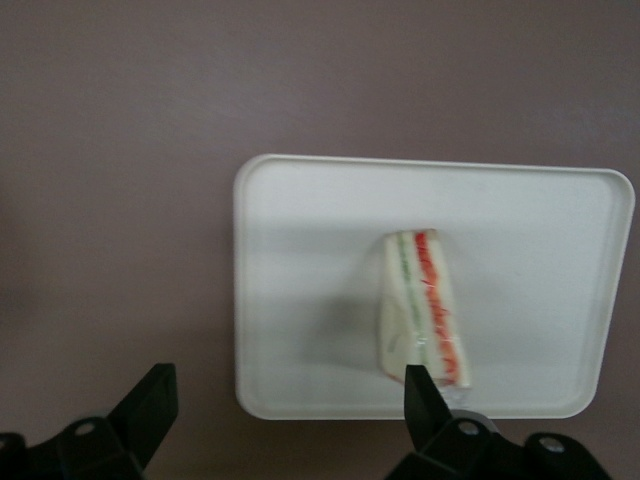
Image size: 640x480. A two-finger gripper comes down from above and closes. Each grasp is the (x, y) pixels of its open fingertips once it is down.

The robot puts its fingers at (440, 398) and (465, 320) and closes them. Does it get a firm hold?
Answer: Yes

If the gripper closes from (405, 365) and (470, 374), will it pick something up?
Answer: Yes

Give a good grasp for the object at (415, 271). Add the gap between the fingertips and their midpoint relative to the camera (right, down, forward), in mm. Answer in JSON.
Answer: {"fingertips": [[435, 394], [465, 323]], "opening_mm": 63, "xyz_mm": [99, 89, 302]}

